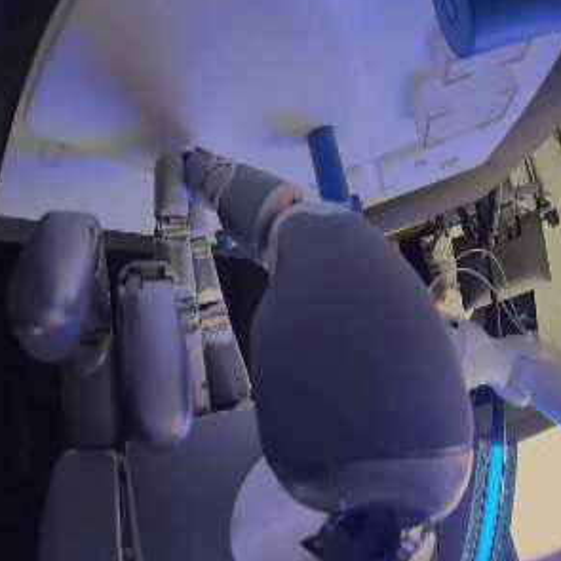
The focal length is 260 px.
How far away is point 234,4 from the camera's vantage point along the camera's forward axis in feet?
0.210

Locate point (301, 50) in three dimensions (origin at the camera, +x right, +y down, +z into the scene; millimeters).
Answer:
(10, -76, 89)

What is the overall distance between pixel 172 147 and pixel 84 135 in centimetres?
4.6

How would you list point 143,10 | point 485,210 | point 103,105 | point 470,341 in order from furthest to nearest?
point 485,210 → point 470,341 → point 103,105 → point 143,10

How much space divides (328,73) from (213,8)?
6.2 cm

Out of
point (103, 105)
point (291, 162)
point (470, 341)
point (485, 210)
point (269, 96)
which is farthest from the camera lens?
point (485, 210)

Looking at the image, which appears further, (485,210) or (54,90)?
(485,210)

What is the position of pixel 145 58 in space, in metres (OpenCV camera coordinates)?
(-0.048, -0.064, 0.069)

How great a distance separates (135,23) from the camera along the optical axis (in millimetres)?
57

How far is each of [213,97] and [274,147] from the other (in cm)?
5.8

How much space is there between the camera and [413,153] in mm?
203

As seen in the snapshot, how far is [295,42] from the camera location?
0.085 meters

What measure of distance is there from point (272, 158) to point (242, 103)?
0.188 ft

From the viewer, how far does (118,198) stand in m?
0.149

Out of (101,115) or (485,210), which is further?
(485,210)

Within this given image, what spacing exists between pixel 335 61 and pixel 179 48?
6.9 cm

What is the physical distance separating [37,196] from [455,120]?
26.9 centimetres

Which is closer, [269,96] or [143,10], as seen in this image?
[143,10]

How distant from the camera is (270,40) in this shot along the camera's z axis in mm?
82

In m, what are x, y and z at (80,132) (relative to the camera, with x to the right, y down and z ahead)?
(-0.090, -0.053, 0.086)

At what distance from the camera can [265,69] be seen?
0.309 feet

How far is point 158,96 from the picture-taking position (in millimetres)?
88

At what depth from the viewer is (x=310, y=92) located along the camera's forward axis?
4.51 inches
